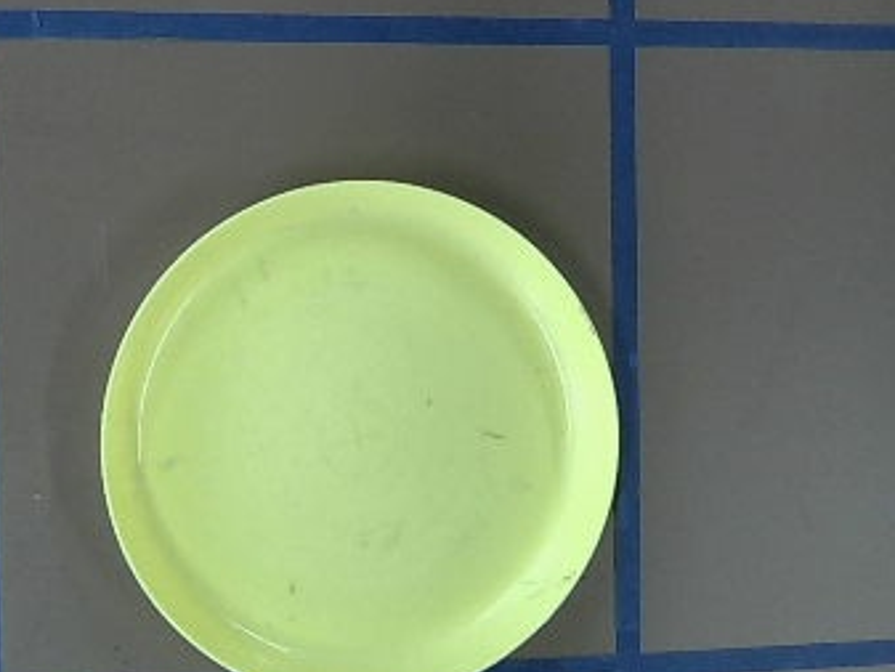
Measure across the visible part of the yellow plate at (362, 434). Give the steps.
True span ≈ 18.5 cm
Opposite edges: (102, 442), (614, 442)
Apparent span = 614 − 102 = 512 px
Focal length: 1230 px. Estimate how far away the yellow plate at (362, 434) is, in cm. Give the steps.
Distance = focal length × true span / apparent span = 1230 × 18.5 / 512 = 44.4 cm
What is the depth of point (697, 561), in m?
0.470
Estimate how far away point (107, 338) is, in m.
0.437
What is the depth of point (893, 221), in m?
0.474
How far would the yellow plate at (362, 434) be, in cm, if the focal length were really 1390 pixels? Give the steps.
Distance = focal length × true span / apparent span = 1390 × 18.5 / 512 = 50.2 cm
